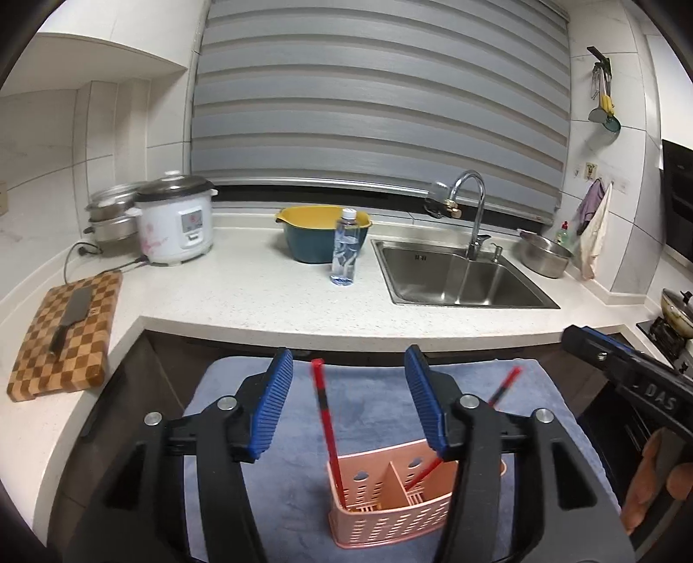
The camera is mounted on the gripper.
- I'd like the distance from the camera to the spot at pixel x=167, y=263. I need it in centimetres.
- 64.4 cm or so.
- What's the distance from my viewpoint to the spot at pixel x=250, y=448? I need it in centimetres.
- That's 6.3 cm.
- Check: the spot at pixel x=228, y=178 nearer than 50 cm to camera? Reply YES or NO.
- NO.
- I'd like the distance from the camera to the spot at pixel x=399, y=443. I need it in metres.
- 0.339 m, roughly.
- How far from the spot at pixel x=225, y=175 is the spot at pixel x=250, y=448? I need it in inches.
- Around 41.5 in.
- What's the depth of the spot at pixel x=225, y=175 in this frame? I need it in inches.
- About 35.5 in.
